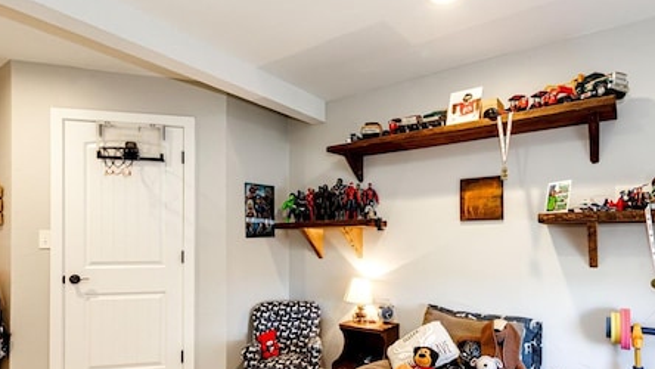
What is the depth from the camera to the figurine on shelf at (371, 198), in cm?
323.7
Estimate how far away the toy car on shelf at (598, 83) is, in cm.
214.8
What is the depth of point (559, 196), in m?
2.414
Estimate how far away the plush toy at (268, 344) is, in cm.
323.8
